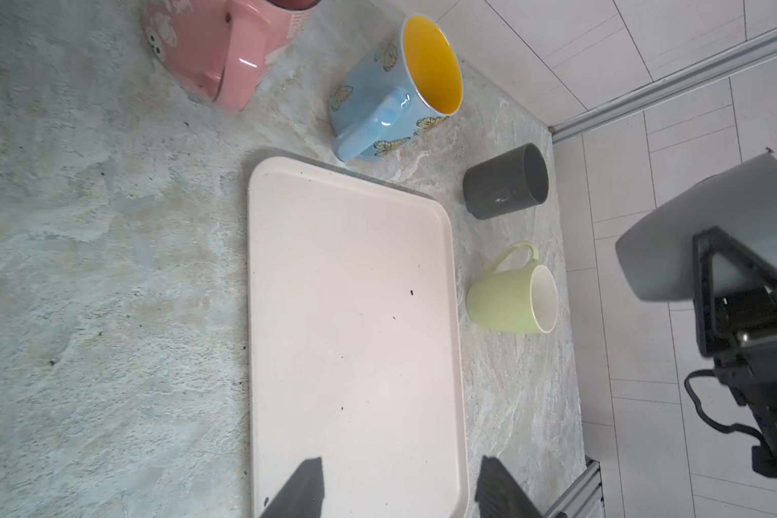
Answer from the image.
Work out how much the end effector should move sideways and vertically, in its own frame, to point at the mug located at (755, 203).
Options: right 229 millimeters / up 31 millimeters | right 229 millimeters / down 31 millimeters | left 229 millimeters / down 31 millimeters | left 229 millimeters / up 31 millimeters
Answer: right 229 millimeters / up 31 millimeters
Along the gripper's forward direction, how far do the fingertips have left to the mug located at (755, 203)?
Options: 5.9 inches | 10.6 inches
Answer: 5.9 inches
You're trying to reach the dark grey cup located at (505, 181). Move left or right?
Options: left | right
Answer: right
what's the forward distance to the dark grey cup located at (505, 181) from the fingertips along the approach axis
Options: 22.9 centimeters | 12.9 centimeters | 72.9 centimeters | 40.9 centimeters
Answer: 40.9 centimeters
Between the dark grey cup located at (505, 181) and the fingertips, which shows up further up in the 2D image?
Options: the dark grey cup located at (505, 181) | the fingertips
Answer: the dark grey cup located at (505, 181)
